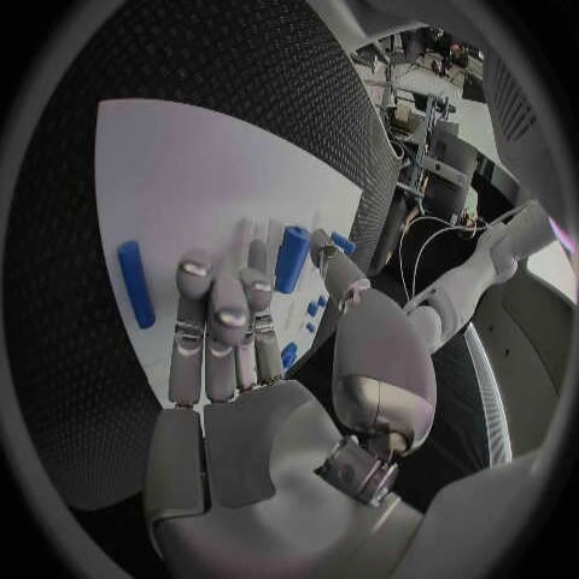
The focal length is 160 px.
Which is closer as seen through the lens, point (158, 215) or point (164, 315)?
point (158, 215)

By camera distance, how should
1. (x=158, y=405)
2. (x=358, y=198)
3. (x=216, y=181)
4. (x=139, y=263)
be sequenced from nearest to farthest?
(x=139, y=263) < (x=216, y=181) < (x=158, y=405) < (x=358, y=198)

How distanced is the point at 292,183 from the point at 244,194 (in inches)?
2.30

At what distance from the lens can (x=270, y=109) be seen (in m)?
0.105

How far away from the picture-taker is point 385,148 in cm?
30.6

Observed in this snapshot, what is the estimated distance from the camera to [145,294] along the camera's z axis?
8.4cm

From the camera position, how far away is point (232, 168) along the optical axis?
0.107m

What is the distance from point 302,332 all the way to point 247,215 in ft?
0.893

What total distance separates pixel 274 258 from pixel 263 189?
6.8 cm

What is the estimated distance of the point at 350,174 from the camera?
0.238 metres

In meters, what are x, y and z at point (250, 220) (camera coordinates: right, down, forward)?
(-0.031, -0.050, 0.141)

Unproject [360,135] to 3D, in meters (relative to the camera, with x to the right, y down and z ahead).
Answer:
(0.128, -0.208, 0.211)

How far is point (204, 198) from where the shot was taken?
0.102 metres

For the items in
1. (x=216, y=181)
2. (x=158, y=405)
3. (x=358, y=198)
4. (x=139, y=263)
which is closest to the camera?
(x=139, y=263)

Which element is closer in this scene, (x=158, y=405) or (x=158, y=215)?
(x=158, y=215)

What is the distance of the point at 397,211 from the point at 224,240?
149.5 cm

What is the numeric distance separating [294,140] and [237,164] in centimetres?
7.0

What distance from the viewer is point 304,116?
129 mm

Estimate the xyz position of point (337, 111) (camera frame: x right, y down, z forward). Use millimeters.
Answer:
(67, -181, 153)

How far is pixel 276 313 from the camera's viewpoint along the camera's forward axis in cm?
24.3

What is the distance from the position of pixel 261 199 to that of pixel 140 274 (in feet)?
0.357

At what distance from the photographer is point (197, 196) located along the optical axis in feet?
0.321

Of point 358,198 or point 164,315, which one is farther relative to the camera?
point 358,198
